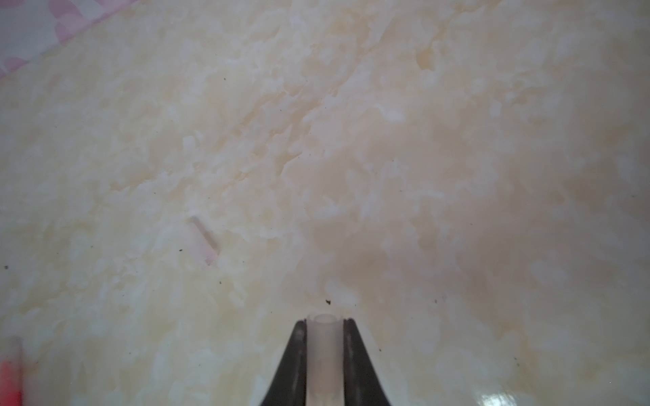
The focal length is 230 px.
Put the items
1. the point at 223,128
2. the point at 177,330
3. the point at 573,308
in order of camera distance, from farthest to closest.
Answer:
the point at 223,128 > the point at 177,330 > the point at 573,308

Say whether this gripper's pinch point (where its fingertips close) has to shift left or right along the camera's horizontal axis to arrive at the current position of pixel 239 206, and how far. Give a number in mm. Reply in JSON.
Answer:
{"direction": "left", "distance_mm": 70}

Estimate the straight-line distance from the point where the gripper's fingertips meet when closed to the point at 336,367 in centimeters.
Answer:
1.4

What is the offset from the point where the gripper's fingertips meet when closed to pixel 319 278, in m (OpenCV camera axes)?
(-0.002, 0.001, 0.073)

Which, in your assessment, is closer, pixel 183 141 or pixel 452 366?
pixel 452 366

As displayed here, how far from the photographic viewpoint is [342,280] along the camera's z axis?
0.536 feet

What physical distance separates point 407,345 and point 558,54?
0.226m

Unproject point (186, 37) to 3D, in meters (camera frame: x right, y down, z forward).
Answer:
(-0.151, -0.171, 0.250)

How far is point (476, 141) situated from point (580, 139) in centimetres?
6.3

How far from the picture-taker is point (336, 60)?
0.205m

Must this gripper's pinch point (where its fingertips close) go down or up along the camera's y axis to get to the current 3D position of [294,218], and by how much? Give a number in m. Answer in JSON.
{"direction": "up", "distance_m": 0.040}

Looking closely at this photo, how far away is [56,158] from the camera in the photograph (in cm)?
24.8

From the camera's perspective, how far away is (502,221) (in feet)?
0.499

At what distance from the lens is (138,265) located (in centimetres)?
19.9

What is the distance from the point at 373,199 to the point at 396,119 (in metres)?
0.064

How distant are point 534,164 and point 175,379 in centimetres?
29.7

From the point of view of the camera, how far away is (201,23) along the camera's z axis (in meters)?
0.249

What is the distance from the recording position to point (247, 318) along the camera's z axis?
0.170 meters

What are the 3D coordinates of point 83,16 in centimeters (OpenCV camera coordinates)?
(-32.1, -23.5, 30.4)

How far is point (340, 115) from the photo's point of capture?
0.631ft

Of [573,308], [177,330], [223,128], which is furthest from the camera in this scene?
[223,128]

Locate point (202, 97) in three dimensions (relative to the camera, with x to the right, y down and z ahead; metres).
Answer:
(-0.120, -0.100, 0.226)

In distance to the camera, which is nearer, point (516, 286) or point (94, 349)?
point (516, 286)

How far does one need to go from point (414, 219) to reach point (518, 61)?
140 millimetres

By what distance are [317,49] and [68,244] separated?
29.5 centimetres

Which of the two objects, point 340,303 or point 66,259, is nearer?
point 340,303

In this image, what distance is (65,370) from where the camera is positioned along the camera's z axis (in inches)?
7.50
